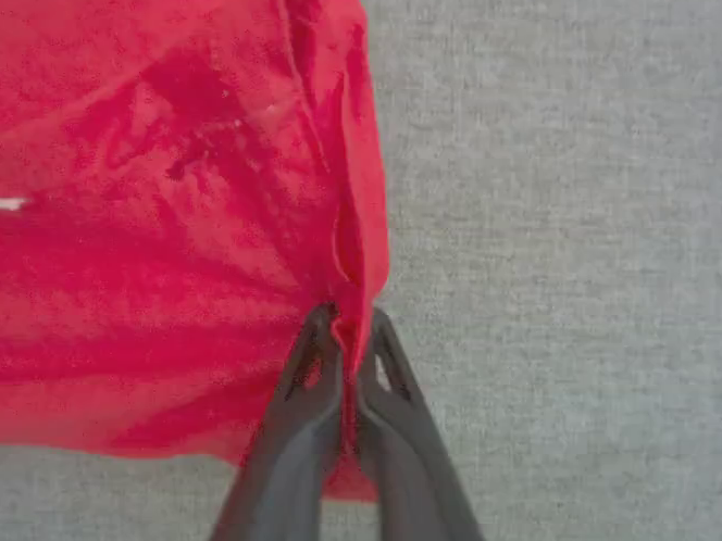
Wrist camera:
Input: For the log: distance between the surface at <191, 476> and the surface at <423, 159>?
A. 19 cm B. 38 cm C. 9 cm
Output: C
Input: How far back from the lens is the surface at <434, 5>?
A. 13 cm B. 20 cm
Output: A
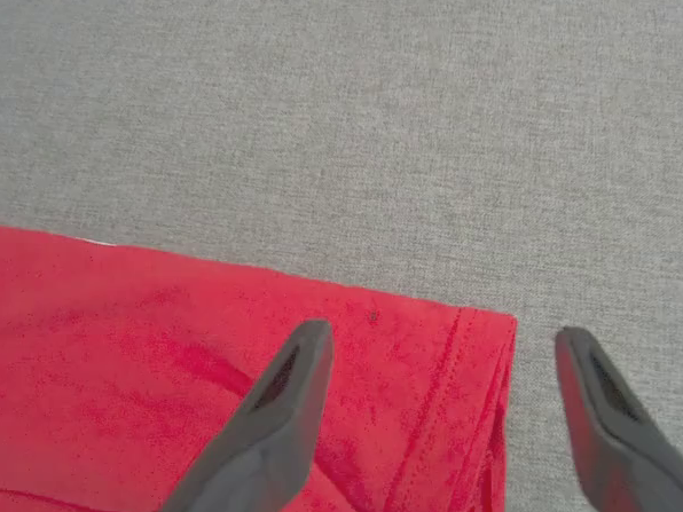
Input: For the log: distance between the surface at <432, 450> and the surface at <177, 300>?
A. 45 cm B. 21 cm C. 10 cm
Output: C
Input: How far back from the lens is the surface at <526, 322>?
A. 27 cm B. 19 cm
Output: B
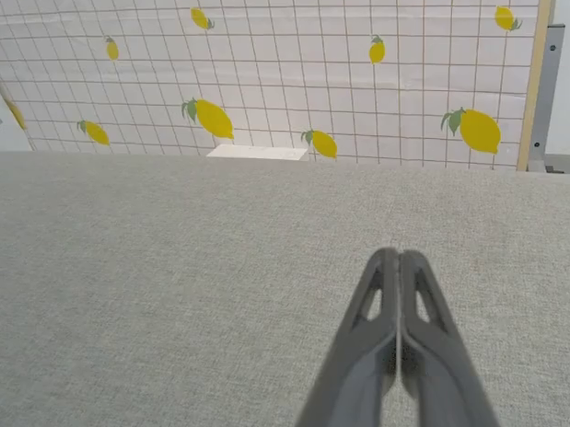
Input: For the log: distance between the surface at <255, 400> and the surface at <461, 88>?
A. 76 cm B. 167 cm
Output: A
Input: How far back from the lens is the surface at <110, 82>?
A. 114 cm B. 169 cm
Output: A
